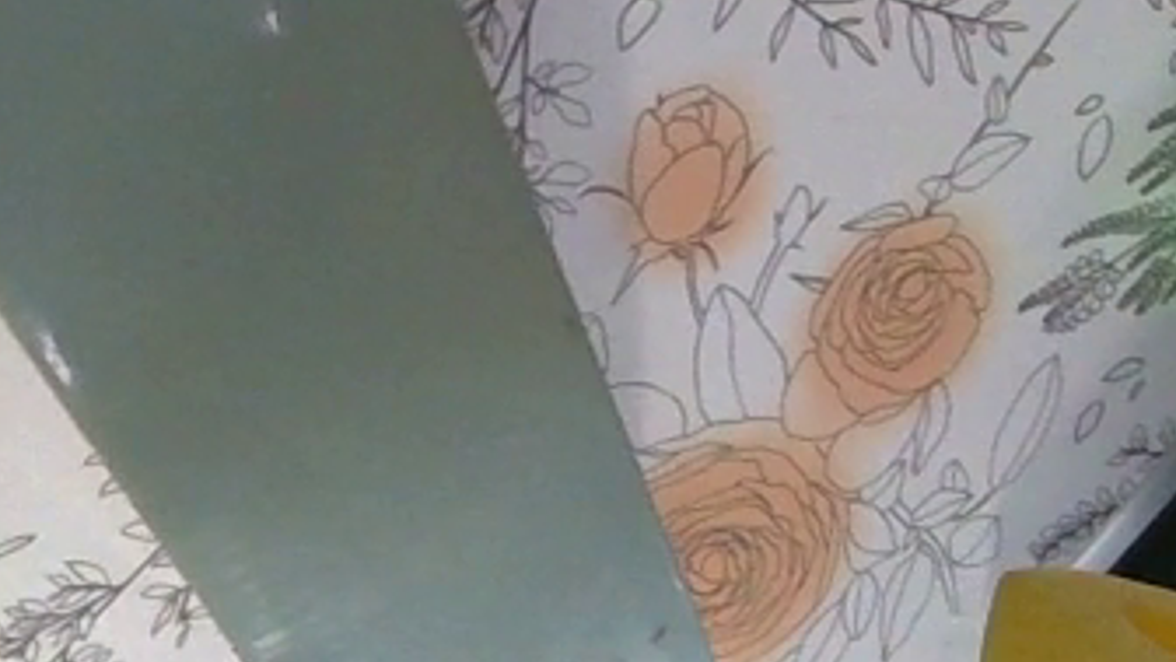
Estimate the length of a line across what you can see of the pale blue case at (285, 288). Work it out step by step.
Real size ≈ 3.2 cm
Edges: (66, 407), (519, 163)
Size in the image = √((519 - 66)² + (407 - 163)²) = 515 px
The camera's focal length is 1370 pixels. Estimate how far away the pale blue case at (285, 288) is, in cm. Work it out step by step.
Distance = focal length · real size / size in the image = 1370 · 3.2 / 515 = 8.5 cm
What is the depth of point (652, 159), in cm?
16.0
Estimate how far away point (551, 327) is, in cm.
9.2
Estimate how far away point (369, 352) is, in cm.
8.9
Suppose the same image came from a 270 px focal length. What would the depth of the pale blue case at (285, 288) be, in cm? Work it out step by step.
Distance = focal length · real size / size in the image = 270 · 3.2 / 515 = 1.7 cm
